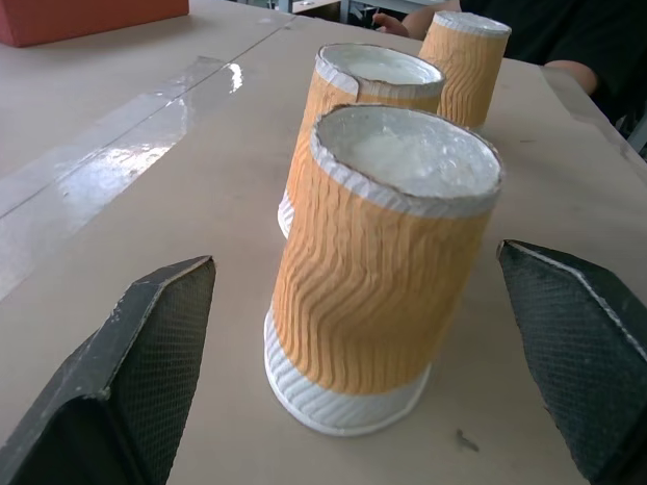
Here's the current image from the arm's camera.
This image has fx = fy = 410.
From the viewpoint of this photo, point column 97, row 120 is 26.1 centimeters away.
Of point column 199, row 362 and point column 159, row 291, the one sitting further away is point column 199, row 362.
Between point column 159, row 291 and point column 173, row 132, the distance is 21.8 centimeters.
